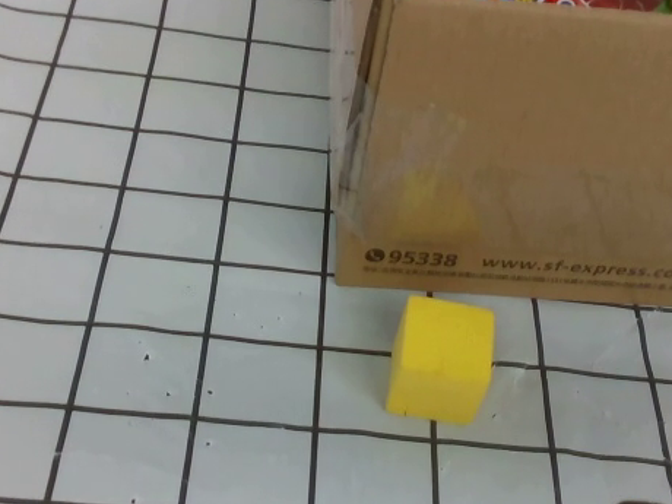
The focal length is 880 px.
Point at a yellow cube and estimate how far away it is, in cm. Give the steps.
Pixel: (441, 357)
Edge pixels: (432, 418), (452, 303)
Span in the image = √((452 - 432)² + (418 - 303)²) = 117 px
Real span ≈ 4.8 cm
Distance from the camera = focal length × real span / span in the image = 880 × 4.8 / 117 = 36.1 cm
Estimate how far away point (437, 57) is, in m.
0.28
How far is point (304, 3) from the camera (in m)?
0.53
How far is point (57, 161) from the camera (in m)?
0.43
